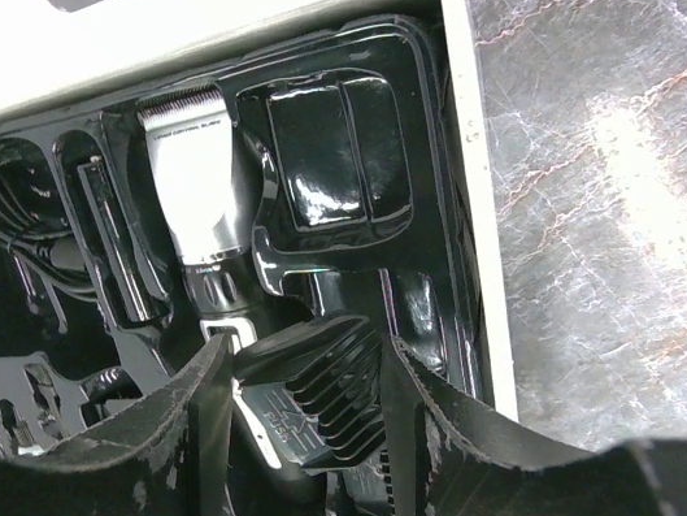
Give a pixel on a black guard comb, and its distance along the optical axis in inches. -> [320, 386], 5.5 in
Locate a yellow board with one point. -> I can't tell, because I don't see any yellow board.
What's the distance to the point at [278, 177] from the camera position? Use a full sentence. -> The point at [278, 177] lies at roughly 7.1 in from the camera.
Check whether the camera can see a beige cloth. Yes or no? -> no
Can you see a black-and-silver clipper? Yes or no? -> yes
